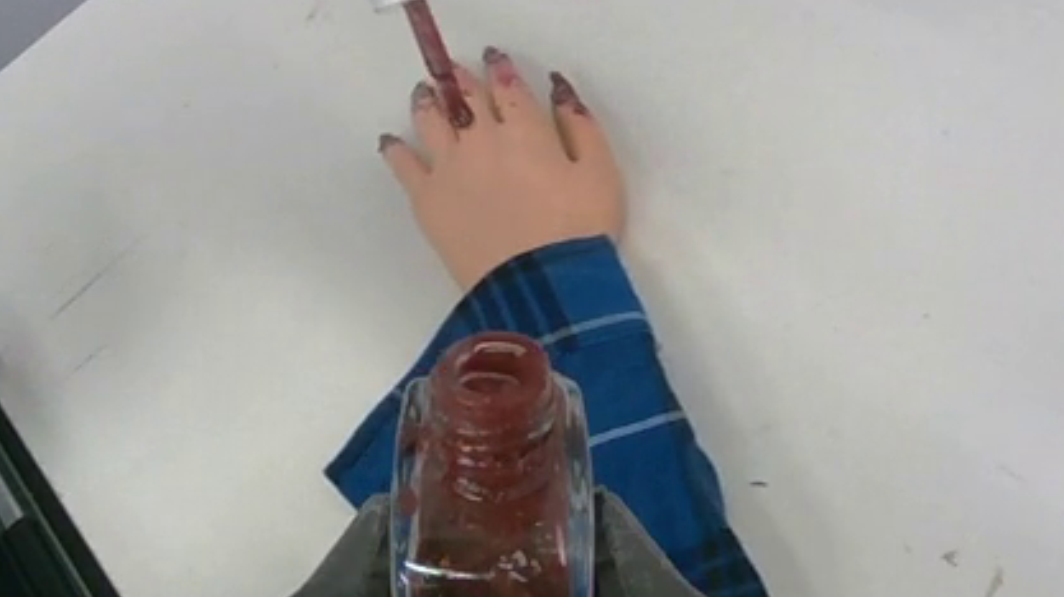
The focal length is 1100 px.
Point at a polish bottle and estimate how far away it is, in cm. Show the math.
Position in the image: (488, 537)
Edges: (391, 545), (593, 545)
Span in pixels = 593 − 391 = 202 px
Physical span ≈ 2.0 cm
Distance from the camera = focal length × physical span ÷ span in pixels = 1100 × 2.0 ÷ 202 = 10.9 cm
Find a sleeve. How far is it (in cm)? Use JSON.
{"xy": [557, 297], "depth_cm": 39.7}
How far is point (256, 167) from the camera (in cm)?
55.6
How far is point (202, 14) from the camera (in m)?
0.63
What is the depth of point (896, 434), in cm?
38.8
